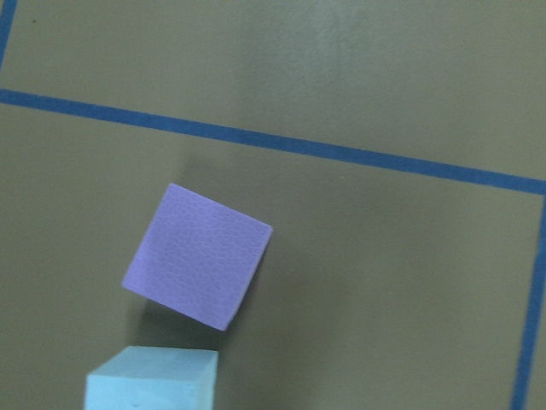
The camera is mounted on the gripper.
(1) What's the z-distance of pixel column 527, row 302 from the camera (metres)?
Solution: 0.278
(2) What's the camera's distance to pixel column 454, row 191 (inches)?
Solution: 11.2
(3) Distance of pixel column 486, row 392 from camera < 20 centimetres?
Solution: Nope
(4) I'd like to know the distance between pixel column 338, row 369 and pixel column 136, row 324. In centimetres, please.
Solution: 14.5
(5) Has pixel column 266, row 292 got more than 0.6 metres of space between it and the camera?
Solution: Nope
